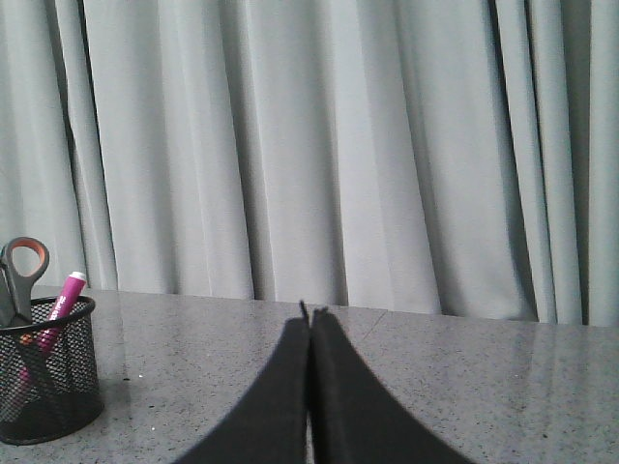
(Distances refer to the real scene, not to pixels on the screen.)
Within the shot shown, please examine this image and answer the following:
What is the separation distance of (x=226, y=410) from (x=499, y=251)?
38.9cm

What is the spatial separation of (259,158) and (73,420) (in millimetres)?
446

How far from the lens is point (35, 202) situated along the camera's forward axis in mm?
923

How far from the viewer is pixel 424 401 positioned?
399mm

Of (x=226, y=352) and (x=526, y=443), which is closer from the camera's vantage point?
(x=526, y=443)

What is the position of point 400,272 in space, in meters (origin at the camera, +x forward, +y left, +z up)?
(0.638, -0.118, -0.068)

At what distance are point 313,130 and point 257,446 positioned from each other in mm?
645

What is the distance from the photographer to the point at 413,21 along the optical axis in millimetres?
622

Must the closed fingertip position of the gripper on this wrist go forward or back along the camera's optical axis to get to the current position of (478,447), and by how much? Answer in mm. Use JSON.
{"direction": "forward", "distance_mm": 216}

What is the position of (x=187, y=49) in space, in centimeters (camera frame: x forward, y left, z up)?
(70.6, 18.7, 25.5)

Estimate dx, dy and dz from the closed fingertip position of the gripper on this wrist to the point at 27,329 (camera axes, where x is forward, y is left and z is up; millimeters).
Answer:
(247, 218, -50)

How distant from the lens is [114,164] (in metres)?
0.803

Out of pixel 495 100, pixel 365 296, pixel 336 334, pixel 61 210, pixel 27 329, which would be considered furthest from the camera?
pixel 61 210

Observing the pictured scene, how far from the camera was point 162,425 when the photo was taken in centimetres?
38.6

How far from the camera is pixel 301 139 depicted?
0.689 m

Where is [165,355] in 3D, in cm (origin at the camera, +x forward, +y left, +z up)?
(53.4, 16.5, -15.0)

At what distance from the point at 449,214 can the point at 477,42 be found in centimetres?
21.5

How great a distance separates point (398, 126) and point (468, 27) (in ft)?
0.460

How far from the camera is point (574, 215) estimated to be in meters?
0.563

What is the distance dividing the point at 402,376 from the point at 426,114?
1.139 ft

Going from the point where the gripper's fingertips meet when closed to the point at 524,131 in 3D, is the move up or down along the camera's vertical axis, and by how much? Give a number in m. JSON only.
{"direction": "up", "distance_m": 0.137}

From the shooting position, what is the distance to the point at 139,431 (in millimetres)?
380

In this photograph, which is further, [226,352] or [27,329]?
[226,352]

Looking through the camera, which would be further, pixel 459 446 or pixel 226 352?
pixel 226 352

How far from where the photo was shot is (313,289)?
708mm

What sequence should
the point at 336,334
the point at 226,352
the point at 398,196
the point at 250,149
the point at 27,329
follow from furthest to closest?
the point at 250,149, the point at 398,196, the point at 226,352, the point at 27,329, the point at 336,334

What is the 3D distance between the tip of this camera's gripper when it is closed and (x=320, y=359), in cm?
2.8
